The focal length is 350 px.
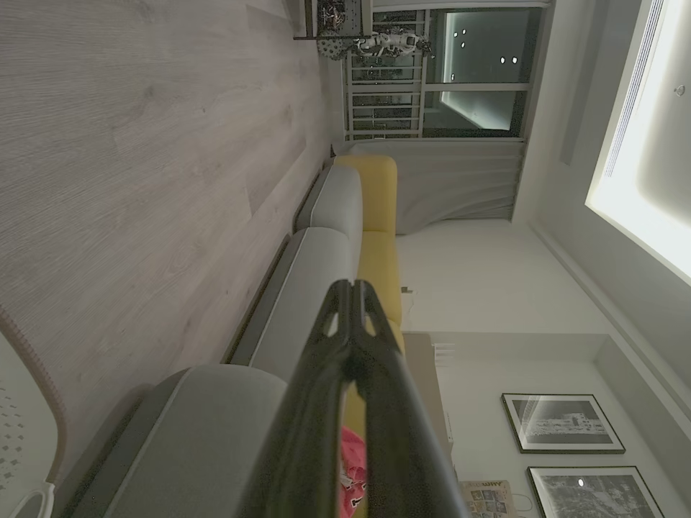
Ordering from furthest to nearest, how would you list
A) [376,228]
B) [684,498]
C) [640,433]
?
[376,228], [640,433], [684,498]

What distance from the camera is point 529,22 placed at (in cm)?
347.5

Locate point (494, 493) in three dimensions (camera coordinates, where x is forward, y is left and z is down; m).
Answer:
(1.926, -0.828, 1.306)

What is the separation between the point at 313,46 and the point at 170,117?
2.170 metres

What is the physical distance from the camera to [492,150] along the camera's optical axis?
12.580 ft

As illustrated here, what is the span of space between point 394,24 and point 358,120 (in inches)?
39.92

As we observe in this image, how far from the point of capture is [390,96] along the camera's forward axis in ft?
12.527

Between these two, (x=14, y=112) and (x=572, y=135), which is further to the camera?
(x=572, y=135)

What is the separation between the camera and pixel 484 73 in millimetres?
3737

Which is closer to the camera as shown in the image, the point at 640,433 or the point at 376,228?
the point at 640,433

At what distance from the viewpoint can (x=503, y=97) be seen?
3852 millimetres

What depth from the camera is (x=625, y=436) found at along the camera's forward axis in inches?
87.49

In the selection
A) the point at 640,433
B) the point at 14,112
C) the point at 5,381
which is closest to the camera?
the point at 5,381

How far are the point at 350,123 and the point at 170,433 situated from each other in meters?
3.828

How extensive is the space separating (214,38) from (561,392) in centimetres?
298.9

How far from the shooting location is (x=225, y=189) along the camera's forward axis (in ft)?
3.910

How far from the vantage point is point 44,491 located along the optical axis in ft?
1.225

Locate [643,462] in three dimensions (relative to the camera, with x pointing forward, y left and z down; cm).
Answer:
(205.8, -185.0, 127.4)

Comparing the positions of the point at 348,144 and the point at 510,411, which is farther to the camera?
the point at 348,144

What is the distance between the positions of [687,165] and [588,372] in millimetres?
1752

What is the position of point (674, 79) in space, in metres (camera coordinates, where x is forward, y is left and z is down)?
(2.490, -2.577, -1.407)

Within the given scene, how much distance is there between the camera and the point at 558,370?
272.1 centimetres

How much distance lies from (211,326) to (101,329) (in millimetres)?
450
